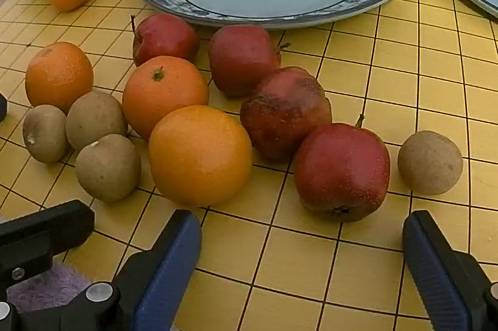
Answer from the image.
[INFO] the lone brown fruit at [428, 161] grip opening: 2.4 centimetres
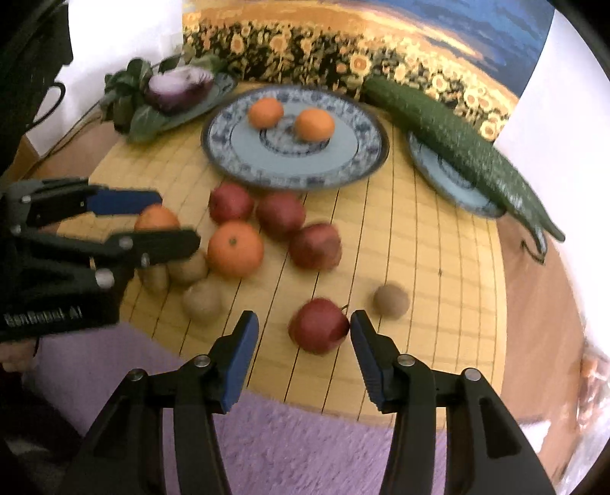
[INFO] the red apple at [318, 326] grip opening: 2.9 centimetres
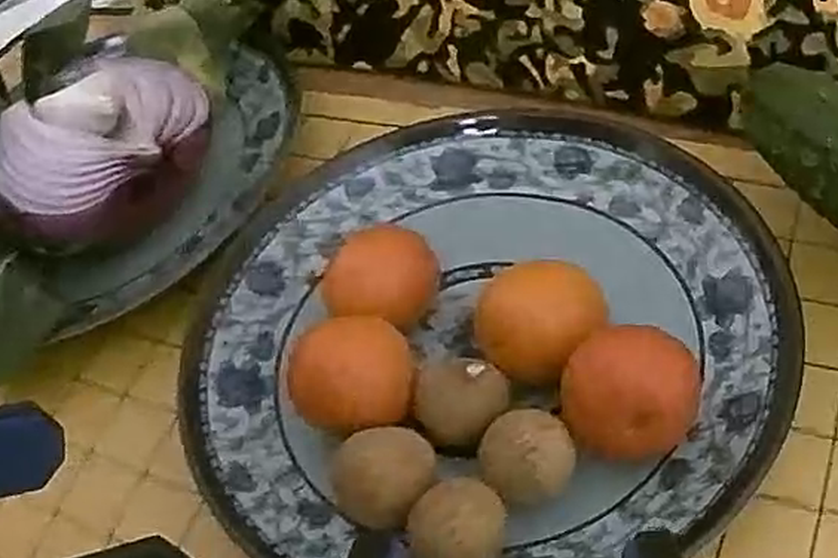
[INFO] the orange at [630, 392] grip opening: 3.4 centimetres
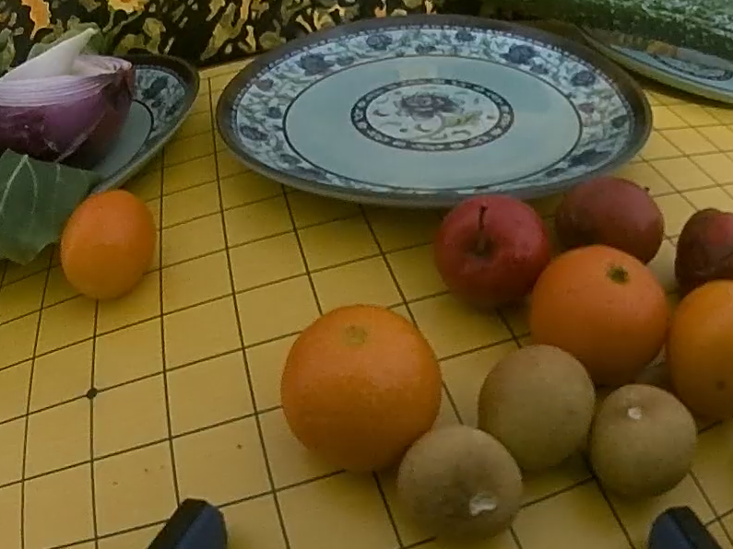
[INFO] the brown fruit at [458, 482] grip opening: 2.4 centimetres
